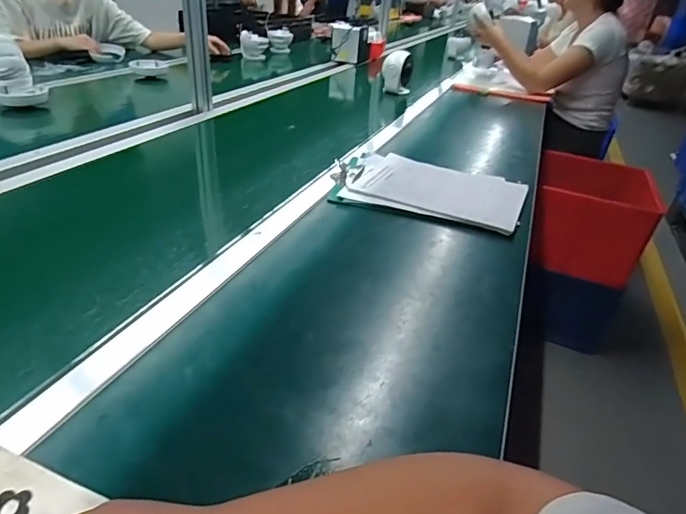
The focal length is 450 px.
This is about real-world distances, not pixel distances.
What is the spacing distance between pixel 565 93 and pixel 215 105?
4.216 ft

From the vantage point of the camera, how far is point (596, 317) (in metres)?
1.45

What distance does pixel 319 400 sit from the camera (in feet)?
1.42

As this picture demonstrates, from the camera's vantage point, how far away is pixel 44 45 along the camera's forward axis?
145.7 centimetres

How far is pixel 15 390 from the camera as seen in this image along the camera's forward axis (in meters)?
0.41

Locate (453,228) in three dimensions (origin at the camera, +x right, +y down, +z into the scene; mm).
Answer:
(174, -45, 709)

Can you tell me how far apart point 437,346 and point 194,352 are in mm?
257

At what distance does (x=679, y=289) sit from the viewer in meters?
2.00

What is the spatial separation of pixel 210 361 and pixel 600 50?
5.756ft

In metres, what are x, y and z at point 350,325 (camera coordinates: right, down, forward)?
(0.008, 0.081, 0.530)

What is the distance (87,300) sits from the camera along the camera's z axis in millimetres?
516

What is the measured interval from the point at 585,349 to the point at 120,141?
149.2cm

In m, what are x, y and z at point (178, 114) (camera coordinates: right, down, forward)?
(-0.427, -0.369, 1.161)

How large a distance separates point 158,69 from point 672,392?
1.92 metres

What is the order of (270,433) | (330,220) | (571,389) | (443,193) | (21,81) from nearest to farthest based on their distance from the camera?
(270,433) → (330,220) → (443,193) → (21,81) → (571,389)

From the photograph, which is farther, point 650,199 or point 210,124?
point 650,199

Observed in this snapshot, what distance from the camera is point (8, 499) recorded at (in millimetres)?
318

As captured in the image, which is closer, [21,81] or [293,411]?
[293,411]

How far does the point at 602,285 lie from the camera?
1.42 metres

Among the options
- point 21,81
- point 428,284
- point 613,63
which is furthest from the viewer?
point 613,63

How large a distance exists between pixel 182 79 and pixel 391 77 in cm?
68.3

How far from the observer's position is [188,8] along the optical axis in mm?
1036

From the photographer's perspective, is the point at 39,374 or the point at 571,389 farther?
the point at 571,389
